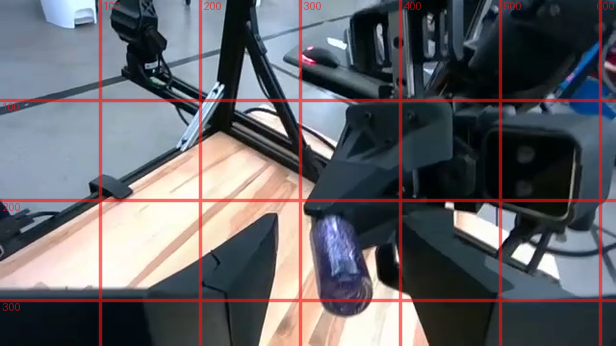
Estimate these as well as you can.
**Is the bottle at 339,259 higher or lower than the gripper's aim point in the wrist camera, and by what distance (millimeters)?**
down: 5

